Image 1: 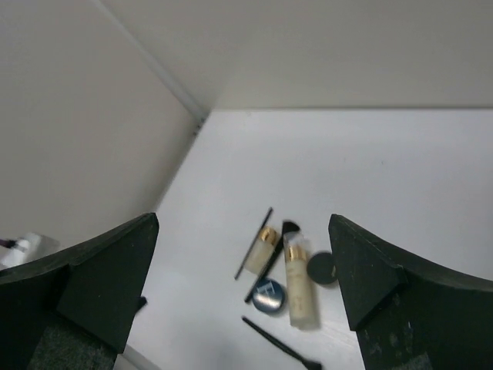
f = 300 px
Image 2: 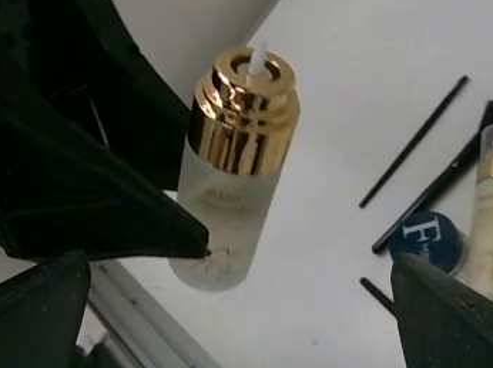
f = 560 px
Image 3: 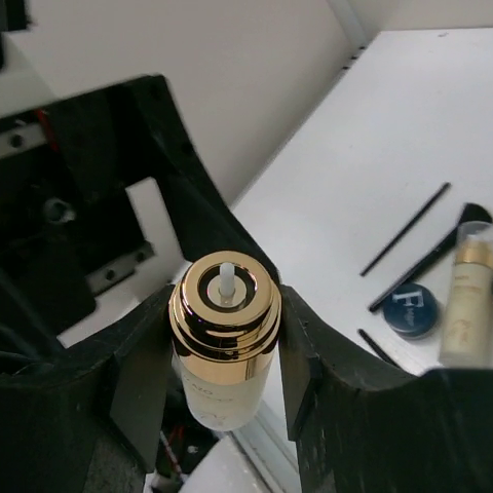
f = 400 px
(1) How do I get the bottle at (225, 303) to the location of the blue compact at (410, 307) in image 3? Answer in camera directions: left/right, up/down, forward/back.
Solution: right: 20.3 centimeters, down: 5.8 centimeters, forward: 35.8 centimeters
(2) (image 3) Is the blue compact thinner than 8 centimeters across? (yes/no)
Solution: yes
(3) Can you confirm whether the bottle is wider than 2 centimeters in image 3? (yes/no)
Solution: yes
